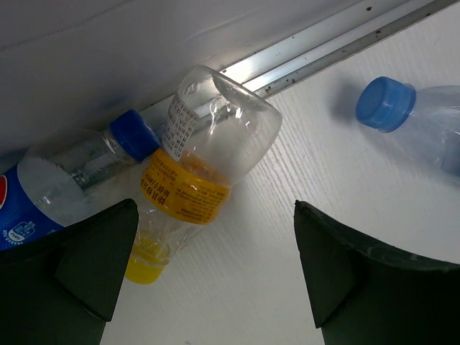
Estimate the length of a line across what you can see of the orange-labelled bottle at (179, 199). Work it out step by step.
Actual size ≈ 14.3 cm
Edge pixels: (135, 282), (241, 86)
Apparent size = √((241 - 135)² + (282 - 86)²) = 223 px
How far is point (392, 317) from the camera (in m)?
0.062
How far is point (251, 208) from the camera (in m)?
0.225
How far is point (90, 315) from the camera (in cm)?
10.0
